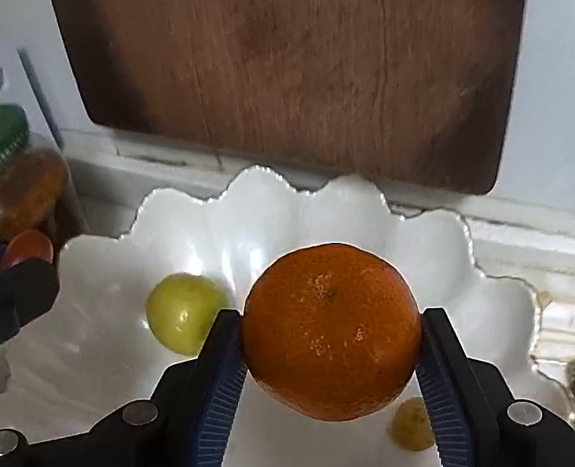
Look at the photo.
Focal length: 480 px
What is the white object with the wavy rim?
Bowl
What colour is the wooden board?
Dark brown
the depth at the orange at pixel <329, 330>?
Depth: 4.0 inches.
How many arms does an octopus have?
Eight
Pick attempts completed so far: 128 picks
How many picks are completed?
128 picks
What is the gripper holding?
It is holding a round orange fruit.
